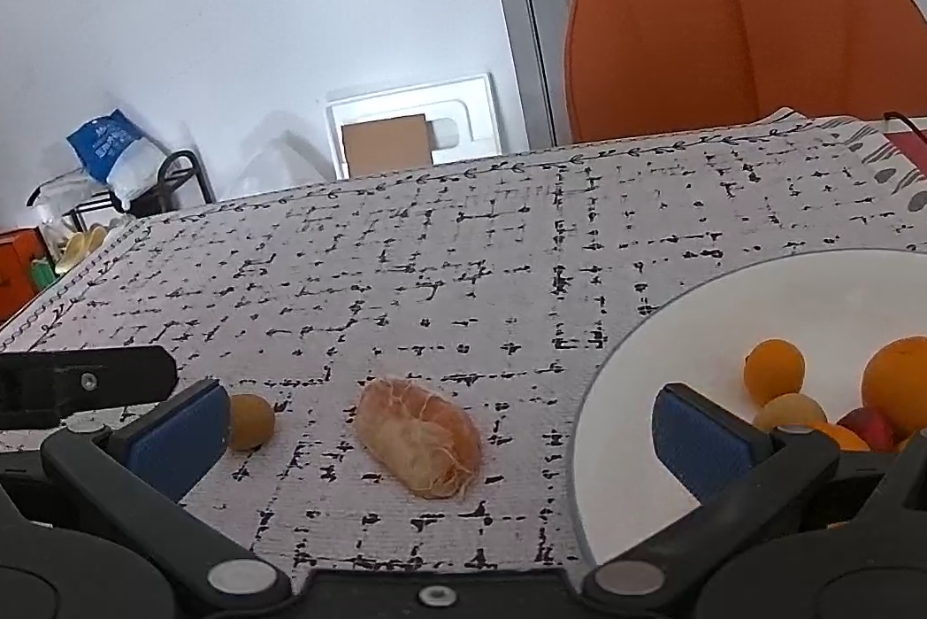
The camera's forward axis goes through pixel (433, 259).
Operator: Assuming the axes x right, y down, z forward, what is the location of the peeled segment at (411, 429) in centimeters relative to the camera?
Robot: (-1.0, 7.7, 24.7)
